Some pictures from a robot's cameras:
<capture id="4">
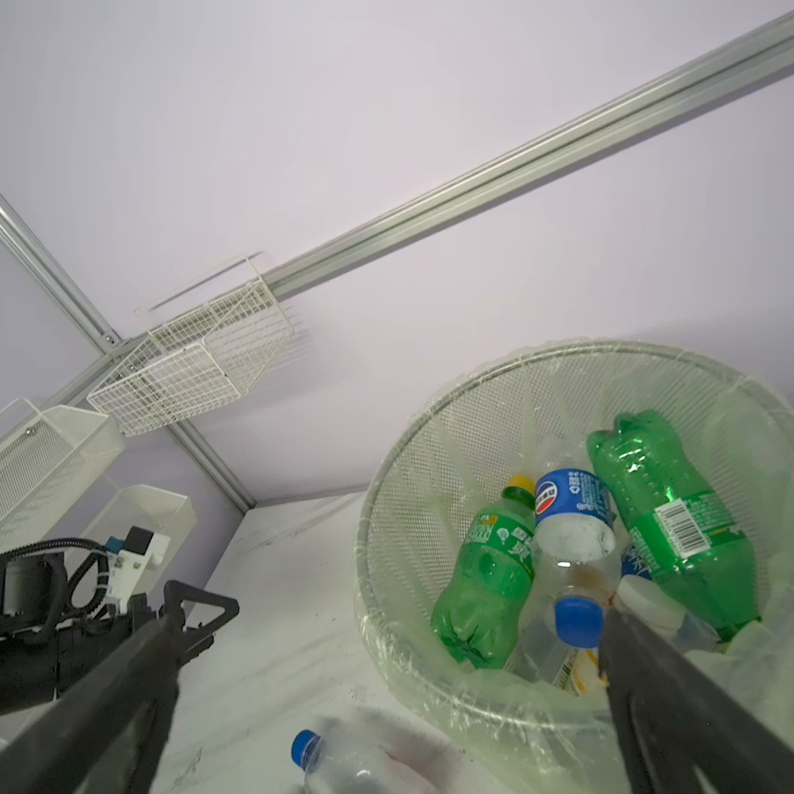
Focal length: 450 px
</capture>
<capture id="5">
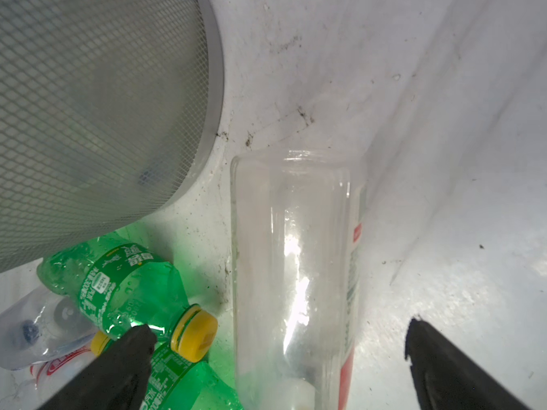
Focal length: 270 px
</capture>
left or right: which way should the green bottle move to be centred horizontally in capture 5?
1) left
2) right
2)
